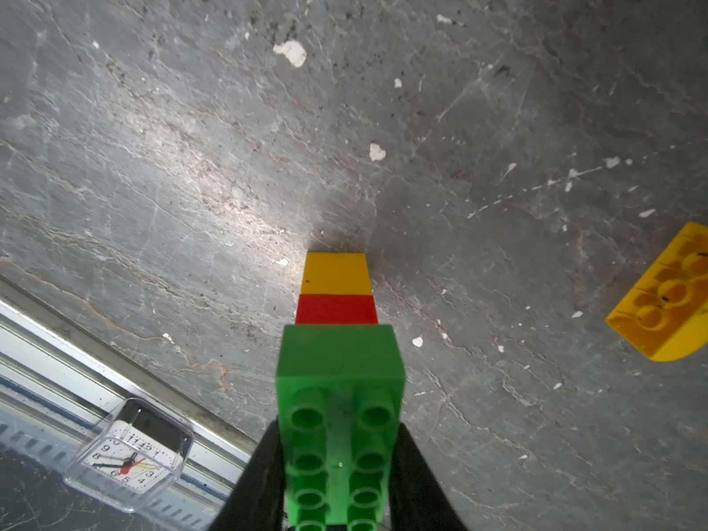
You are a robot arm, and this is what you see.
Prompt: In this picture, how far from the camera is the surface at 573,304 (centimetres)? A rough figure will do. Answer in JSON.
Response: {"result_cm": 19}

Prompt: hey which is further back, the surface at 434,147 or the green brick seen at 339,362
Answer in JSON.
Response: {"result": "surface at 434,147"}

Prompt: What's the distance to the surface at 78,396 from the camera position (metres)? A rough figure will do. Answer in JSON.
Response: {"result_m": 0.20}

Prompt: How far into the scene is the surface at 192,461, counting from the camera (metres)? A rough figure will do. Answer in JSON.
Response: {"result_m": 0.24}

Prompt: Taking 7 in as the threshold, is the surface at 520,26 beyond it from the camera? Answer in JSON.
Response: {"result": false}

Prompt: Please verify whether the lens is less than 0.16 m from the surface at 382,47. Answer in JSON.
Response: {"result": true}

